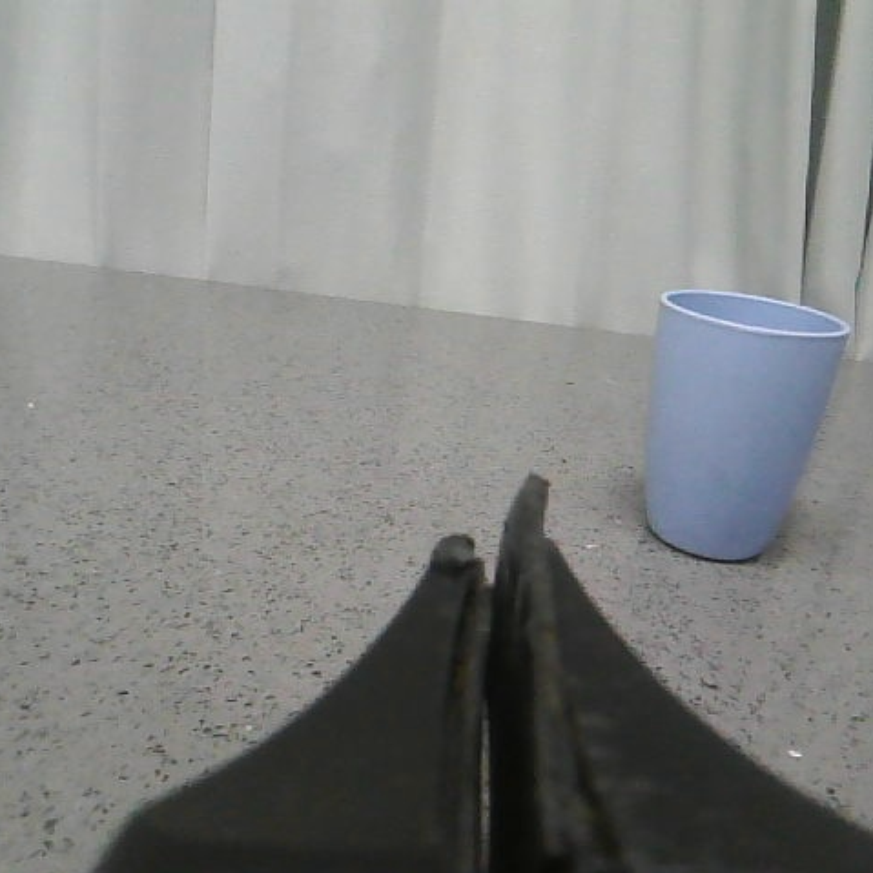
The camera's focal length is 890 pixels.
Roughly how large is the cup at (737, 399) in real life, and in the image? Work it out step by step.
Actual size ≈ 12.1 cm
Opposite edges: (706, 557), (758, 298)
Size in pixels = √((758 - 706)² + (557 - 298)²) = 264 px
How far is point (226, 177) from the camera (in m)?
0.753
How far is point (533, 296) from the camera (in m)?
0.796
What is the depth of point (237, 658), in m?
0.278
